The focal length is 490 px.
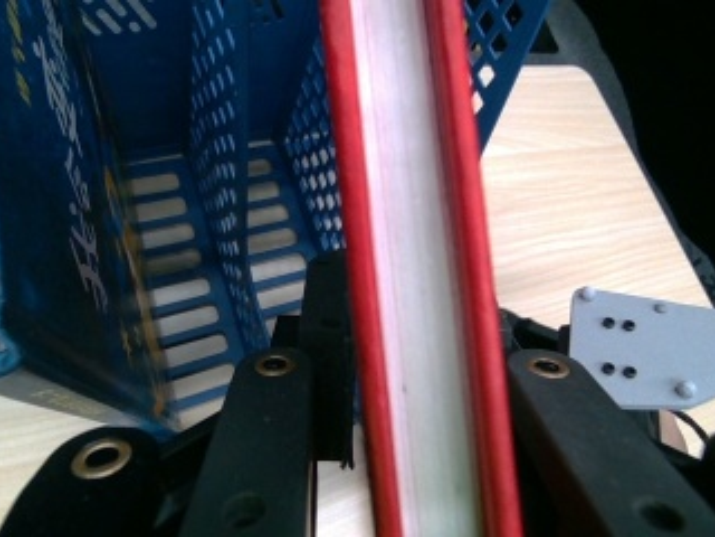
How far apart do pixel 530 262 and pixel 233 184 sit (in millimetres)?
325

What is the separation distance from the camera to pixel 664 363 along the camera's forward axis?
186 mm

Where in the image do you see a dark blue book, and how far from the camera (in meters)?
[27,202], 0.091 meters

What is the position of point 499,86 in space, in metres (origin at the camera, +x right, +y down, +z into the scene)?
(0.087, -0.112, 0.299)

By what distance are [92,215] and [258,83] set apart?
0.247 meters

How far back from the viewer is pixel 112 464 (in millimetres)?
60

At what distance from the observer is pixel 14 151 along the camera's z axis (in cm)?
9.1

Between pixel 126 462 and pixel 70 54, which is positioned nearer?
pixel 126 462

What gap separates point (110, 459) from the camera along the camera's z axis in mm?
61

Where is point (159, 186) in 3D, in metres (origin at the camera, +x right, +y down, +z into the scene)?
(-0.164, -0.068, 0.397)

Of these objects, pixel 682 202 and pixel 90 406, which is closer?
pixel 90 406

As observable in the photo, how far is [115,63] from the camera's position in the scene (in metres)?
0.302

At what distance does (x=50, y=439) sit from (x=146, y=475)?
0.320 metres

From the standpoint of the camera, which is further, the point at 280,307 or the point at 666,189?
the point at 666,189

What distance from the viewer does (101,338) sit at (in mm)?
128

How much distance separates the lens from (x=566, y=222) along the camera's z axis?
1.715 ft

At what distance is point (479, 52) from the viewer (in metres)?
0.312

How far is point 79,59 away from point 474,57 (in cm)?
23.0
